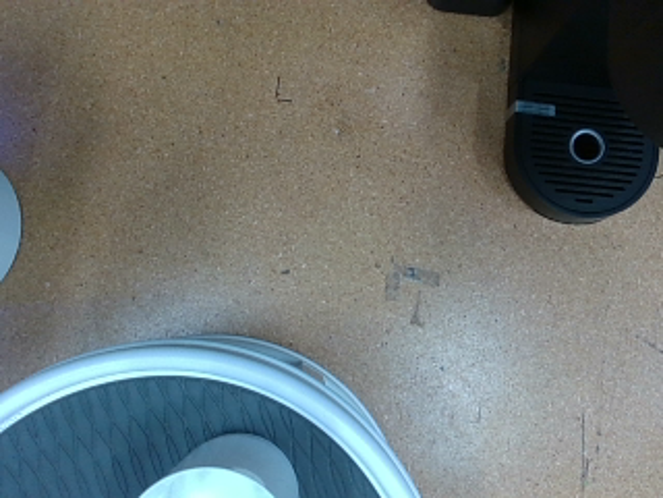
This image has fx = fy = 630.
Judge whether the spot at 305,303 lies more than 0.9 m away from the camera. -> No
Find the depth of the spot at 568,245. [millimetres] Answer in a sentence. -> Looking through the camera, the spot at 568,245 is about 534 mm away.
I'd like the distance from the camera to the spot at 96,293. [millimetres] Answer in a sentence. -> Looking through the camera, the spot at 96,293 is about 515 mm away.
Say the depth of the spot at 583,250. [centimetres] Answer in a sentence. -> The spot at 583,250 has a depth from the camera of 53.4 cm.
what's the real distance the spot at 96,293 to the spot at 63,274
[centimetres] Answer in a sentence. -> The distance separating the spot at 96,293 and the spot at 63,274 is roughly 3.1 cm.
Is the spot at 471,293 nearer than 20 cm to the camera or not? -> No
